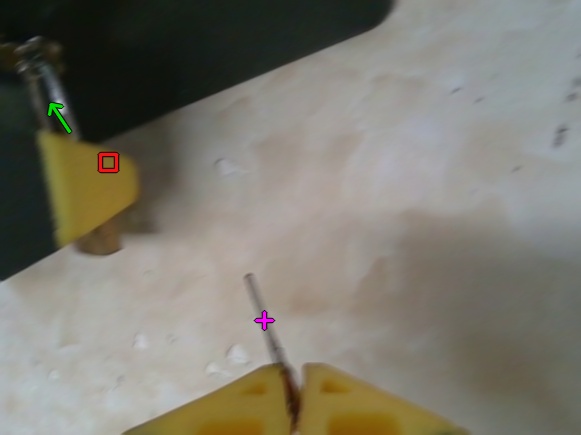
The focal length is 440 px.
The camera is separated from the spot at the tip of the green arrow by 0.15 meters.
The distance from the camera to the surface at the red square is 0.15 meters.
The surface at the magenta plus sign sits 0.15 meters from the camera.
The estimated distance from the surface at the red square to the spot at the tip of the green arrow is 0.03 meters.
